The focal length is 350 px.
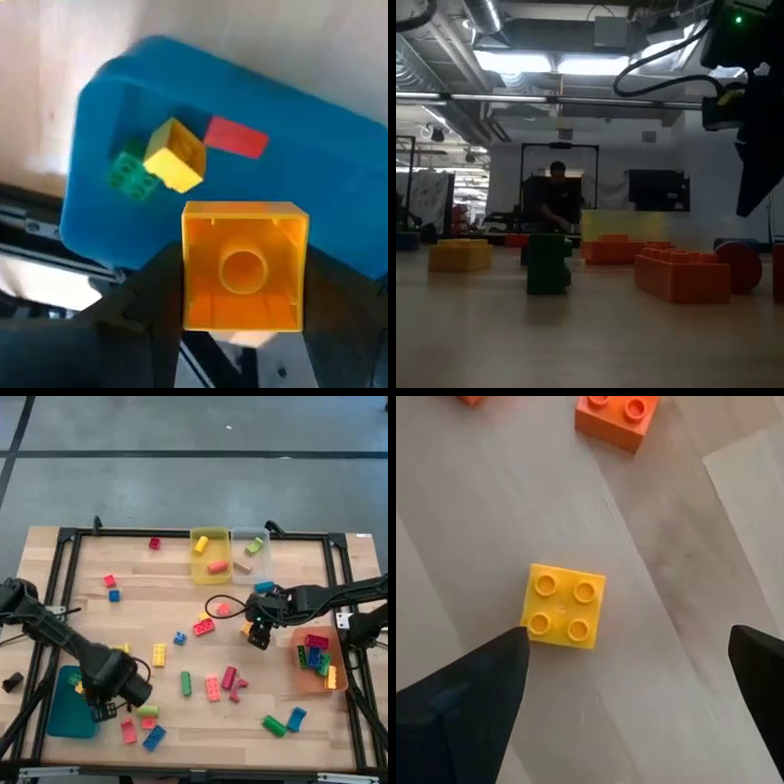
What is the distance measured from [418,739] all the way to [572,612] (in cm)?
9.7

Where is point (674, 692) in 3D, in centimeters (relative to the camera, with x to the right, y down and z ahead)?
(4.1, 5.0, 16.9)

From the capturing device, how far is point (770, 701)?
0.088 metres

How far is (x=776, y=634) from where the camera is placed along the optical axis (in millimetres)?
172

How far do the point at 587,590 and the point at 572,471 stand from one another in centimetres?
6.0

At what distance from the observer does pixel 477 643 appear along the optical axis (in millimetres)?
163

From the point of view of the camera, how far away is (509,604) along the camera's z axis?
0.164 m

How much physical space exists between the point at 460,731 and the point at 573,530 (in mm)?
116

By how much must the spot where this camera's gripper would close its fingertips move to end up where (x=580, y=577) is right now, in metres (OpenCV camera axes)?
(-0.017, -0.024, 0.038)

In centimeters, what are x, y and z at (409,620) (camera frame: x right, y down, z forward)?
(-8.2, 1.4, 16.1)

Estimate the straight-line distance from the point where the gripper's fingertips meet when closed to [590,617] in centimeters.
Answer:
4.0

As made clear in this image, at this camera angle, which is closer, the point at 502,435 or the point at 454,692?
the point at 454,692

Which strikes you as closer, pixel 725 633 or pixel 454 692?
pixel 454 692

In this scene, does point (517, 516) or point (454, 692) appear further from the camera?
point (517, 516)

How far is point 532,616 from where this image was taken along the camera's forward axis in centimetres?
14.3

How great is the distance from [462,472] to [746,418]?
0.140 metres

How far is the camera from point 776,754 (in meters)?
0.087

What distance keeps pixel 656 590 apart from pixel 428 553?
10.7cm

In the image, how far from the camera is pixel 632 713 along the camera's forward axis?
16.8 cm

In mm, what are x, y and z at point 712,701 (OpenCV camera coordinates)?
(60, 55, 170)

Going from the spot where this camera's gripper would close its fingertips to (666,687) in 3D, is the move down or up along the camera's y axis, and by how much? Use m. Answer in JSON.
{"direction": "down", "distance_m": 0.028}

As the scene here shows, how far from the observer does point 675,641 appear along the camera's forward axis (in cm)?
16.9

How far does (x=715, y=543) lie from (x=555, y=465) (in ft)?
0.281

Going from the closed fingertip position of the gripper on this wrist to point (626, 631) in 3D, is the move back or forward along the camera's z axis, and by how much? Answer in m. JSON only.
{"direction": "forward", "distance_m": 0.059}

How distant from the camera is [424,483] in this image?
0.529 feet
